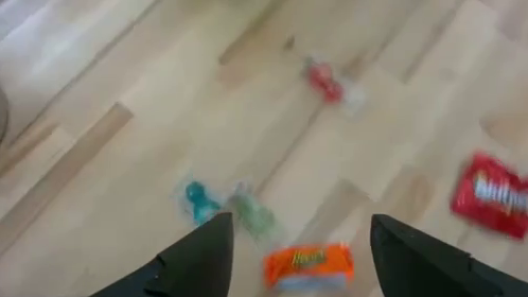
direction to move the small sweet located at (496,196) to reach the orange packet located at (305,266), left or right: left
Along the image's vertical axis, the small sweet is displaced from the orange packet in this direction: up.
